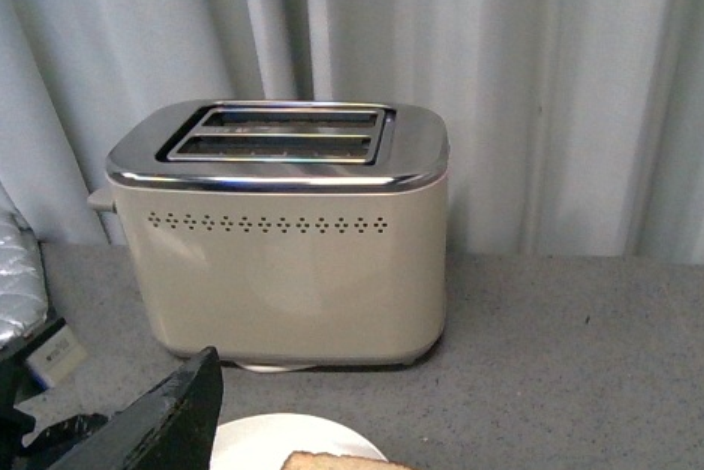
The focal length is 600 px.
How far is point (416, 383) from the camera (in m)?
0.488
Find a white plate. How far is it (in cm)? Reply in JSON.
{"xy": [252, 446], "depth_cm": 42.7}
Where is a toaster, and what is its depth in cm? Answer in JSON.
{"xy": [282, 222], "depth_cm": 41.5}
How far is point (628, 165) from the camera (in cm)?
59.8
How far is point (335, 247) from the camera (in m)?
0.424
